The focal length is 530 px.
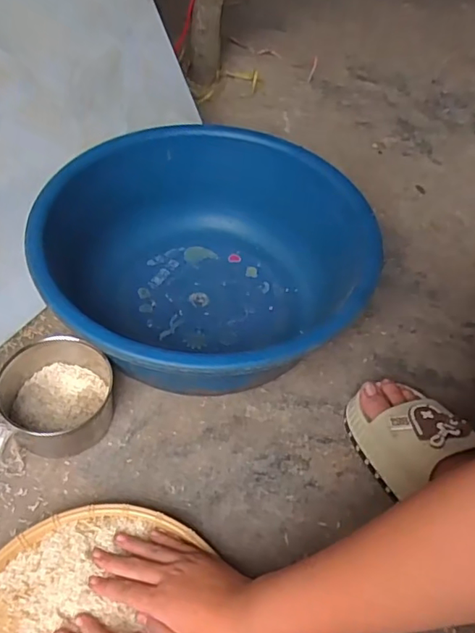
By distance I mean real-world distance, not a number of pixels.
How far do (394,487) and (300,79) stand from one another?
904mm

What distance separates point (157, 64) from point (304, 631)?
74.0cm

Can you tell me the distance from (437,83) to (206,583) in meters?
1.162

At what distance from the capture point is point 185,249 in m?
0.795

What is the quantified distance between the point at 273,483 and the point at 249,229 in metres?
0.377

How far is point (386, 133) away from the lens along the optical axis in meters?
1.052

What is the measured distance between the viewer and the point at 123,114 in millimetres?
758

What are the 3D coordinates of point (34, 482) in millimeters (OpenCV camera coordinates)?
(-217, 177, 559)

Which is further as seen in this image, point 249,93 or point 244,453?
point 249,93

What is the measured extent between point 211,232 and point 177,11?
814mm

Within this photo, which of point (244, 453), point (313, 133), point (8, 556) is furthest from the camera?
point (313, 133)

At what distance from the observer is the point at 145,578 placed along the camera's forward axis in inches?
18.59

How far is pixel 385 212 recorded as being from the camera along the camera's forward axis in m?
0.905

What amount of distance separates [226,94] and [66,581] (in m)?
0.918

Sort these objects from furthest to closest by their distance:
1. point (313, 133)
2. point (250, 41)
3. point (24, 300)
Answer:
1. point (250, 41)
2. point (313, 133)
3. point (24, 300)

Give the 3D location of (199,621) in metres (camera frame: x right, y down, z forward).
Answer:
(-0.031, 0.245, 0.432)

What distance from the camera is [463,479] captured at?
0.312m

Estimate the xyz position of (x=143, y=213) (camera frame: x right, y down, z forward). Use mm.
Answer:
(-138, -151, 765)

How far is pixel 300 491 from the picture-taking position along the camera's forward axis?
0.583 m

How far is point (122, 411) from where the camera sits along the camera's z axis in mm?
621

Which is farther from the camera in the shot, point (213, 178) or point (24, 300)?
point (213, 178)

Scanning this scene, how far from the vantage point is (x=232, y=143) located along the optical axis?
746 millimetres

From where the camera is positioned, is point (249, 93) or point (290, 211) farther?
point (249, 93)
